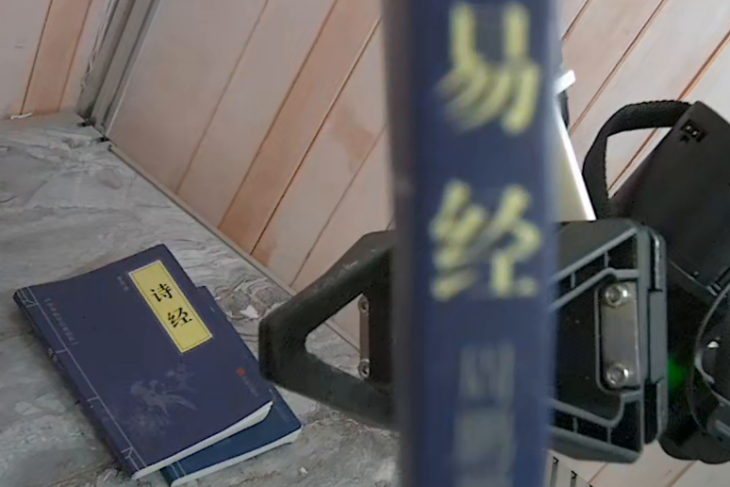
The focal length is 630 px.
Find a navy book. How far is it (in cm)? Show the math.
Location: (146, 347)
Opposite edges: (97, 269), (209, 446)
Size in pixels = sqrt((209 - 97)^2 + (446 - 269)^2) = 209 px
Actual size ≈ 18.2 cm
Depth = focal length * actual size / size in pixels = 630 * 18.2 / 209 = 54.9 cm
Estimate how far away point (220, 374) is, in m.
0.544
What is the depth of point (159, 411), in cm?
50.0
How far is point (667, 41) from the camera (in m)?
0.668
